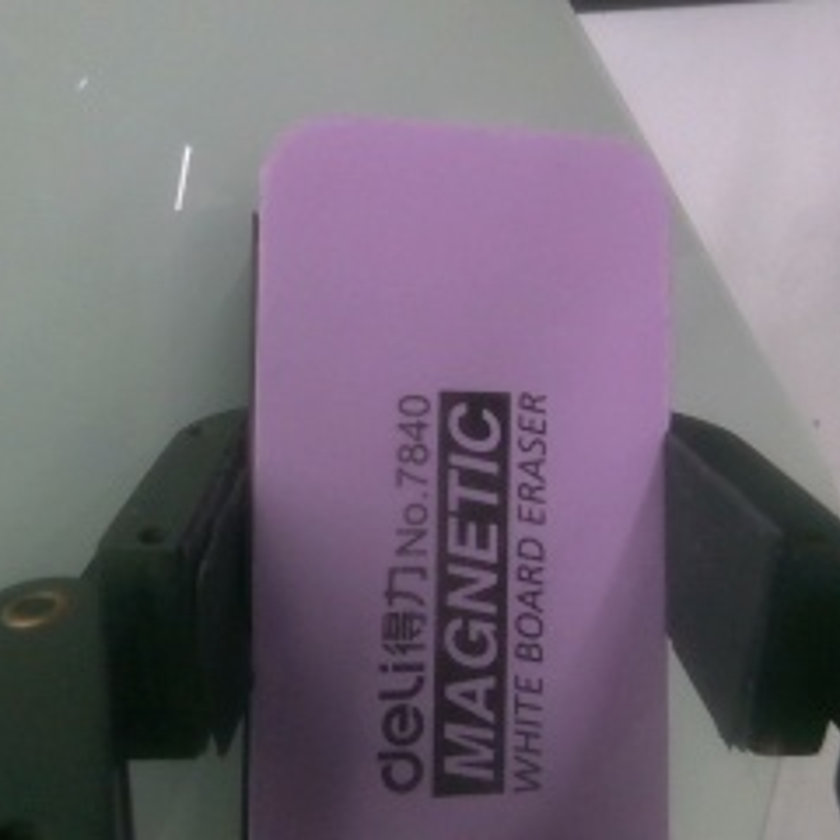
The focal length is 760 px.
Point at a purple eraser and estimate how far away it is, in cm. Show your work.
Location: (460, 421)
Edges: (253, 479), (659, 479)
Size in the image = 659 − 253 = 406 px
Real size ≈ 4.3 cm
Distance = focal length × real size / size in the image = 760 × 4.3 / 406 = 8.0 cm
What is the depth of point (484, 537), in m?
0.078
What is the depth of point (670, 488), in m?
0.082
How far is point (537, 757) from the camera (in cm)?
7.8
